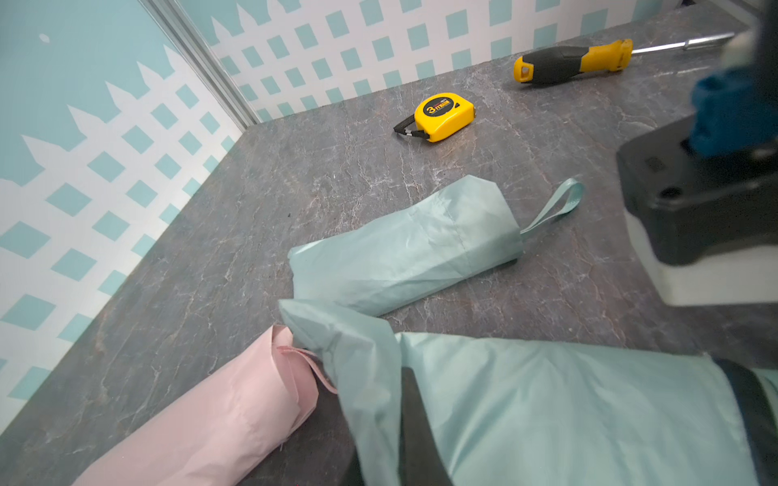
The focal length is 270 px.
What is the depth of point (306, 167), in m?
0.38
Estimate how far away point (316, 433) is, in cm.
17.4
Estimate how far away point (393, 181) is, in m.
0.30
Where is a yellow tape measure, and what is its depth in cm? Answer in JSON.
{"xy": [444, 114], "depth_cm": 30.0}
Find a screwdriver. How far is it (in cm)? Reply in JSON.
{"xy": [552, 65], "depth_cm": 29.3}
